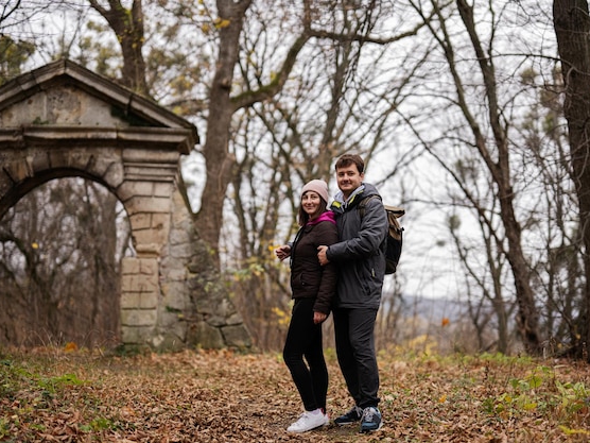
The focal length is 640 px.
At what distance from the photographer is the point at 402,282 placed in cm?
1691

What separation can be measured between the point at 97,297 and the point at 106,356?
6576mm

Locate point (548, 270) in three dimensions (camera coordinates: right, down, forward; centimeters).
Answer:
(404, 78, 1023)

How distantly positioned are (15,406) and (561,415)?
12.3 feet

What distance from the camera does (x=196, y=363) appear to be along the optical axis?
8.44 metres

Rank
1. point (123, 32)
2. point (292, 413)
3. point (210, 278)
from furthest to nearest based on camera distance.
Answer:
1. point (123, 32)
2. point (210, 278)
3. point (292, 413)

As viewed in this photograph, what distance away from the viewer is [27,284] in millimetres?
15297

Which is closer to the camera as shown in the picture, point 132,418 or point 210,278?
point 132,418

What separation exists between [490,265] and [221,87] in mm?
7595

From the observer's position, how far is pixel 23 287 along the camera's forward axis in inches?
617

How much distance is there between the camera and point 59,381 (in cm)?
513

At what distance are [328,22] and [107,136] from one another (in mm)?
3838

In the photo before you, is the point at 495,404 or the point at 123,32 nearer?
the point at 495,404

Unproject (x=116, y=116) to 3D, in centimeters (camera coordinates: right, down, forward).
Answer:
(-263, -154, 933)

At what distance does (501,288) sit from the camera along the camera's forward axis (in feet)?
47.0

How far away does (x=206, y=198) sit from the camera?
1359cm

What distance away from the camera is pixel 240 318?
9.95m

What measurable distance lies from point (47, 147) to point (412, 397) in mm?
6376

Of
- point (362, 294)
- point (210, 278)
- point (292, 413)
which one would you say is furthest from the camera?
point (210, 278)

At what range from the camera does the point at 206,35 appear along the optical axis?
45.6 ft

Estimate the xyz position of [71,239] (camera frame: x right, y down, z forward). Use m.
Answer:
(-5.97, 0.48, 16.94)

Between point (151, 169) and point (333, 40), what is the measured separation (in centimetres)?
498

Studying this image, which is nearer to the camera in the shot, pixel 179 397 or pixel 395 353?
pixel 179 397
